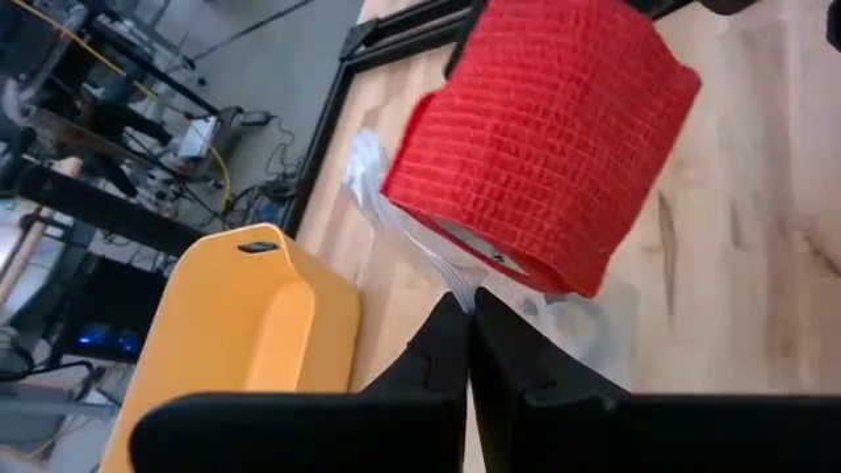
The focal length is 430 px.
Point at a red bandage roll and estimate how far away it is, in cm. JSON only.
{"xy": [539, 139], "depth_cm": 8.2}
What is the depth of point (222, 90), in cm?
349.3
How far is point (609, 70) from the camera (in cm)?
8.1
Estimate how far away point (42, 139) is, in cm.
220.6
